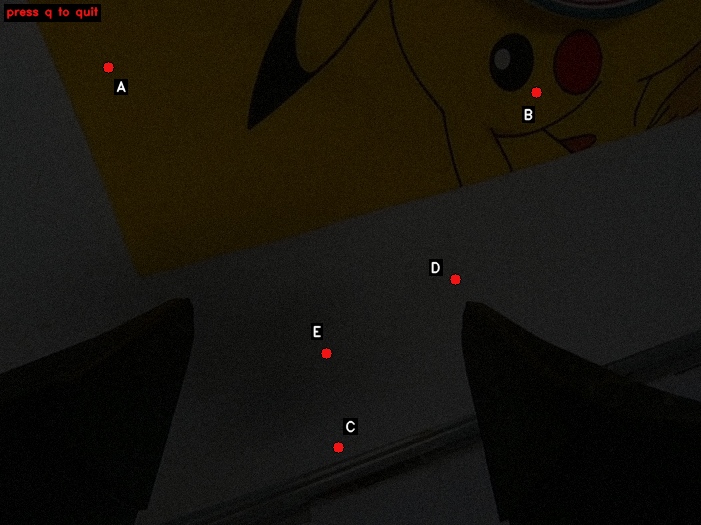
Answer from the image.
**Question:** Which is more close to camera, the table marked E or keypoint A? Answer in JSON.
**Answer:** {"estimate": "keypoint A"}

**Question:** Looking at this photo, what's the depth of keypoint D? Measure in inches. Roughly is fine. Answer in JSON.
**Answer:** {"estimate_in": 12}

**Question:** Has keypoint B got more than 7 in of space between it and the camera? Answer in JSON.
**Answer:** {"estimate": true}

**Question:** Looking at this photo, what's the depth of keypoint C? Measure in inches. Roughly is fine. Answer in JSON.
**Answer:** {"estimate_in": 12}

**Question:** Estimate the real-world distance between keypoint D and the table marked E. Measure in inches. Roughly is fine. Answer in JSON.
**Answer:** {"estimate_in": 4}

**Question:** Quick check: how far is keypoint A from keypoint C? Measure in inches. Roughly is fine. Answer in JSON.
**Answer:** {"estimate_in": 10}

